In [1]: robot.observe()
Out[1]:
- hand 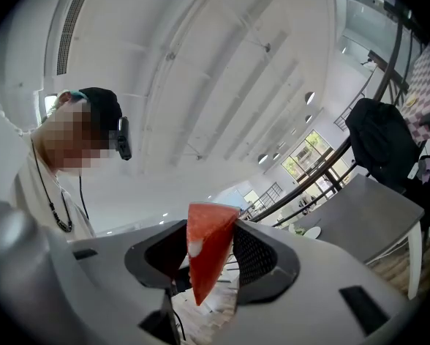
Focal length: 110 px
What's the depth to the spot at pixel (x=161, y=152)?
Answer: It's 2.89 m away.
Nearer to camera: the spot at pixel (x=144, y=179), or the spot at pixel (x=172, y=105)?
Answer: It looks like the spot at pixel (x=172, y=105) is nearer.
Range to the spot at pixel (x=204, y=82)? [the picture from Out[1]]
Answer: That's 2.09 m.
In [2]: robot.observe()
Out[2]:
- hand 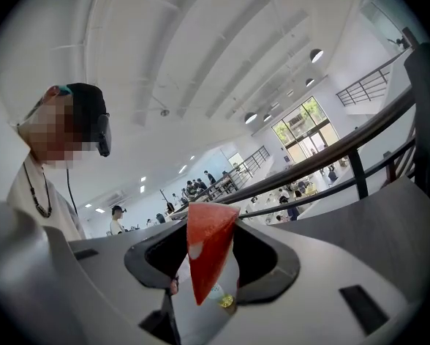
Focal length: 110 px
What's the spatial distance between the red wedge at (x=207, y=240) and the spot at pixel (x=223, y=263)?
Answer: Somewhere around 0.04 m.
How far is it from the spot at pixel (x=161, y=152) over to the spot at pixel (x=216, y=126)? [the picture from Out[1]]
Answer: It's about 1.97 m.
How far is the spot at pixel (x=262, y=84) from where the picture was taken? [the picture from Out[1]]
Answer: Roughly 2.94 m from the viewpoint.
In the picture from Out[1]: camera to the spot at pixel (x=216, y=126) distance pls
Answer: Close to 3.54 m.
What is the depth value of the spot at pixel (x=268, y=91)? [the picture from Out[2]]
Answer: Estimated at 4.40 m.
